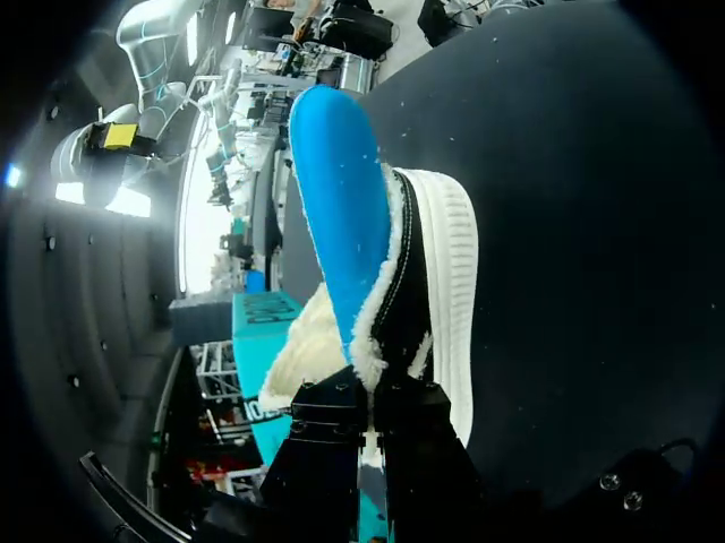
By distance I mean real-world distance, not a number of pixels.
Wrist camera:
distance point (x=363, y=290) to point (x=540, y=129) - 0.145 metres
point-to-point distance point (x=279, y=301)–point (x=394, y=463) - 0.539 metres
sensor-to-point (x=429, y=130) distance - 0.178 metres
